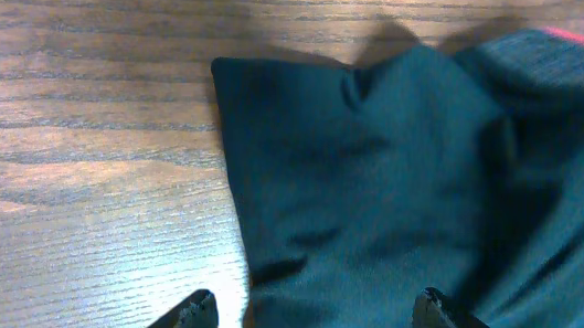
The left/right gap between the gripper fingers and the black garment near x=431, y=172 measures 3 inches right.
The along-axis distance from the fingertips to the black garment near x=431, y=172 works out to 5 inches.
